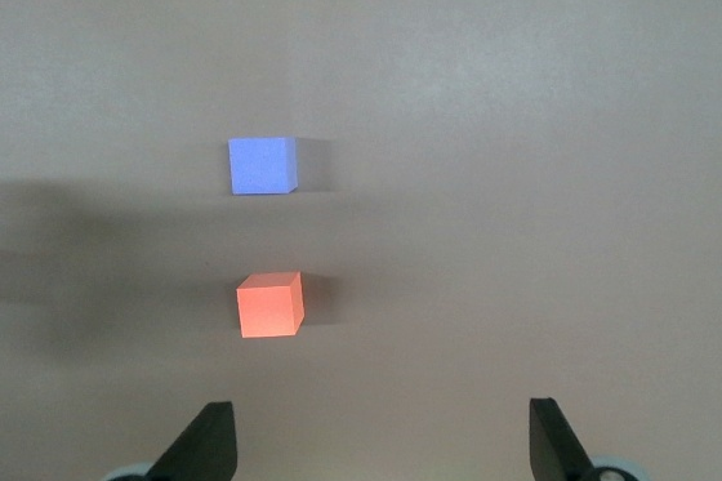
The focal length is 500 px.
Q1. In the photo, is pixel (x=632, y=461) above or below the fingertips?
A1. In the photo, pixel (x=632, y=461) is below the fingertips.

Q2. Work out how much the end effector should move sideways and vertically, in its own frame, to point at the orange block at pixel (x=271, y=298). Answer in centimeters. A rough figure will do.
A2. You'd move 15cm left and 7cm down.

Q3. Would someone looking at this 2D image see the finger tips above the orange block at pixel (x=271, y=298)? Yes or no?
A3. No.

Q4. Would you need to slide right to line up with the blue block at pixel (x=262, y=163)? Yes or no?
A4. No.

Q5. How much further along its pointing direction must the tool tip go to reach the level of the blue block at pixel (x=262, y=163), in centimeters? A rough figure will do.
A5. 39cm from the fingertips.

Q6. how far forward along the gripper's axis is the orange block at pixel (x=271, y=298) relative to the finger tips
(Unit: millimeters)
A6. Approximately 402mm.

